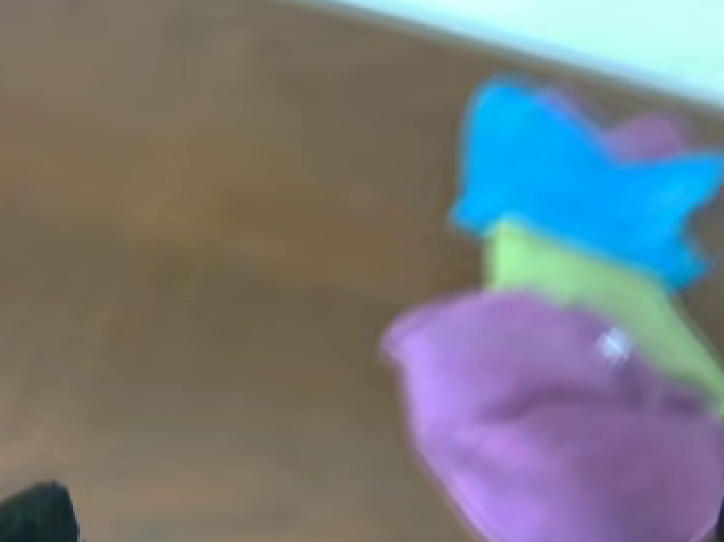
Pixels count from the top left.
Estimate how far the point at [372, 369] lies from the point at [376, 104] in the physical scene. Use a full sentence.
The segment joining the point at [376, 104] and the point at [372, 369] has a length of 0.28 m.
What's the camera depth reading for the point at [372, 369]? Use a full sentence.
The point at [372, 369] sits 0.51 m from the camera.
Need the closer of the point at [178, 267] and the point at [616, 23] to the camera. Use a full sentence.
Between the point at [616, 23] and the point at [178, 267], the nearer to the camera turns out to be the point at [178, 267].
Let me know the depth of the point at [443, 447]. Use a full sentence.
The point at [443, 447] is at a depth of 0.46 m.
Looking at this photo, what's the depth of the point at [400, 225]? Use a full sentence.
The point at [400, 225] sits 0.58 m from the camera.
At what distance from the camera does the point at [290, 143] appear? Use a full sentence.
The estimated depth of the point at [290, 143] from the camera is 0.62 m.
Compute the depth of the point at [376, 104] in camera coordinates. Use a full sentence.
The estimated depth of the point at [376, 104] from the camera is 0.65 m.
The point at [443, 447] and the point at [616, 23]: distance? Use a full sentence.
Measured point to point, the point at [443, 447] and the point at [616, 23] are 0.47 m apart.
